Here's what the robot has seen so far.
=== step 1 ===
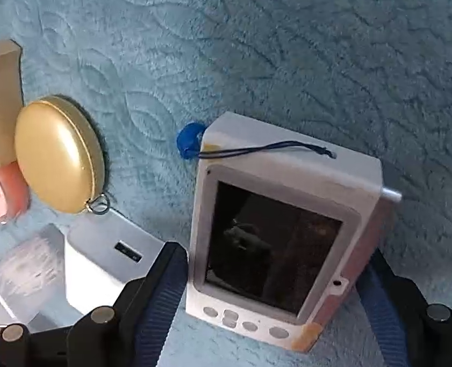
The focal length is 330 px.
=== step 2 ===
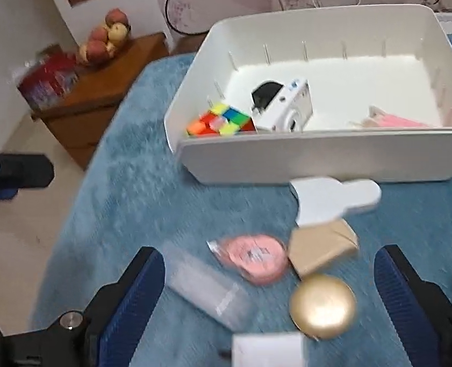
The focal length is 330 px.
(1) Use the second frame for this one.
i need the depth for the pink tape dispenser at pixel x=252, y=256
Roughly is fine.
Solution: 286 mm
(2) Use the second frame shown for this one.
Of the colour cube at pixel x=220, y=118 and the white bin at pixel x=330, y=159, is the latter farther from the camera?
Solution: no
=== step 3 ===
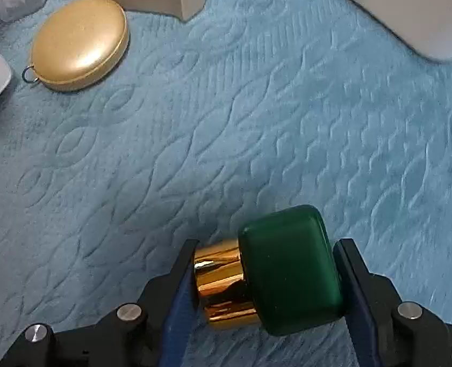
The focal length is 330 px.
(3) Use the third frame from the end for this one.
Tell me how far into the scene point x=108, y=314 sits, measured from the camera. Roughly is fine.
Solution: 77 mm
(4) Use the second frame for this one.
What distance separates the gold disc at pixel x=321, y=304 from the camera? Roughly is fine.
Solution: 239 mm
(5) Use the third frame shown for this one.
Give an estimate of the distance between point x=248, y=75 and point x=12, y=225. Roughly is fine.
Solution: 119 mm
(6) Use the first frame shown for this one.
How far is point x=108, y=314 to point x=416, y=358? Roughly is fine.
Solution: 74 mm
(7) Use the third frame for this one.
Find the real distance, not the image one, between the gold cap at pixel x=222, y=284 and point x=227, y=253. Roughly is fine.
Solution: 9 mm
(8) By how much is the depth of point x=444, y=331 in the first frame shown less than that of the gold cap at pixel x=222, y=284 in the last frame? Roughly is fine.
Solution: 33 mm
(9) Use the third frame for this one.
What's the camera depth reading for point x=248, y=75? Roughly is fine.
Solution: 133 mm
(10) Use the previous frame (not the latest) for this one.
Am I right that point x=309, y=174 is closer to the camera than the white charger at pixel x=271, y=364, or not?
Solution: no
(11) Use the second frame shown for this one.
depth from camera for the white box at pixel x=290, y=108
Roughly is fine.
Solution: 343 mm
